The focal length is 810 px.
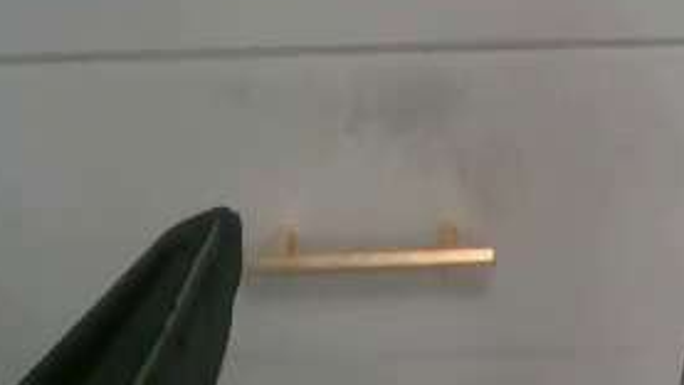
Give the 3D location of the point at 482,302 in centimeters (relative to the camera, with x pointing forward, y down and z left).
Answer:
(56.2, 7.8, -10.0)

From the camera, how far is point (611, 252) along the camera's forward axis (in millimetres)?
518

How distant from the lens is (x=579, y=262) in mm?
527

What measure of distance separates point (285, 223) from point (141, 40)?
14.0 centimetres

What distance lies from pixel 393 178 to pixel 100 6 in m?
0.18

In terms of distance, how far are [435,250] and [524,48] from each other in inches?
5.63

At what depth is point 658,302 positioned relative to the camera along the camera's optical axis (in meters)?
0.54

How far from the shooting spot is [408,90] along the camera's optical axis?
1.475ft

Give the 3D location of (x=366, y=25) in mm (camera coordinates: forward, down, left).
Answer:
(425, -85, -14)

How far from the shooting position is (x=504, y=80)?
440mm

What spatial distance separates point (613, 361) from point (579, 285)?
9.5 cm

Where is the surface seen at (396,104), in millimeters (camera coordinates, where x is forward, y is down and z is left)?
(457, -48, -32)

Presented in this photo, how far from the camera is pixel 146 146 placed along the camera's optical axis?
1.608ft

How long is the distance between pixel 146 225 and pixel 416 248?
0.551 feet

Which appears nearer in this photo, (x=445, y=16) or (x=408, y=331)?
(x=445, y=16)

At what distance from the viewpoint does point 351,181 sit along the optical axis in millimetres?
496

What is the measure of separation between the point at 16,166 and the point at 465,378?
13.57 inches

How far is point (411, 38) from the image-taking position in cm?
42.7

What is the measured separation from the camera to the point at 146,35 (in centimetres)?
44.0
